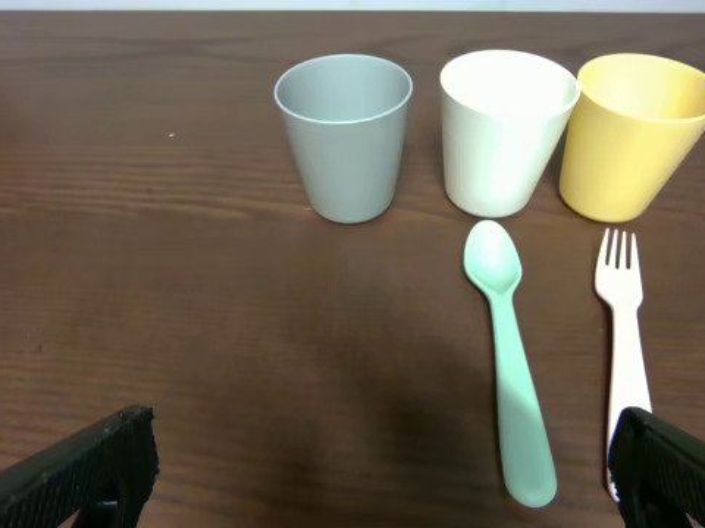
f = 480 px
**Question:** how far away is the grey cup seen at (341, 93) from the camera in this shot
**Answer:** Close to 30.1 centimetres.

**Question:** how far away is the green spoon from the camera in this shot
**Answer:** Close to 28.1 centimetres.

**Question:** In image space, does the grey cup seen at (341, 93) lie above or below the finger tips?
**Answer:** In the picture, the grey cup seen at (341, 93) is above the finger tips.

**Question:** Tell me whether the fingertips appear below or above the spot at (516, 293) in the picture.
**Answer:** In the picture, the fingertips are below the spot at (516, 293).

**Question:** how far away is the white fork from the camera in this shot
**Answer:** Close to 26.9 centimetres.

